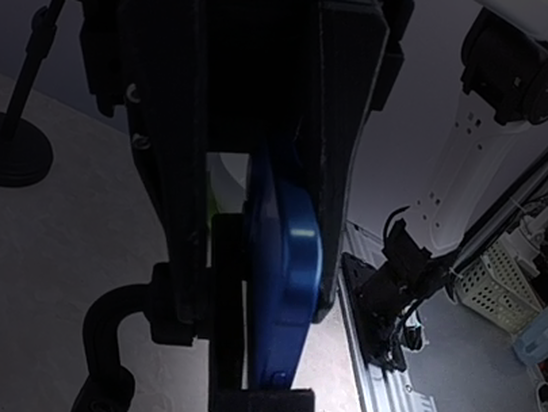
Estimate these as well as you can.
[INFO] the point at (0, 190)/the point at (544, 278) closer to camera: the point at (0, 190)
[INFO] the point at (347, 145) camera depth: 10.8 centimetres
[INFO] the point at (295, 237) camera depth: 9.5 centimetres
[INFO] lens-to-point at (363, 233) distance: 82.0 centimetres
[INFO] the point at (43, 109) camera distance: 54.6 centimetres
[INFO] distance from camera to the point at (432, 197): 52.6 centimetres
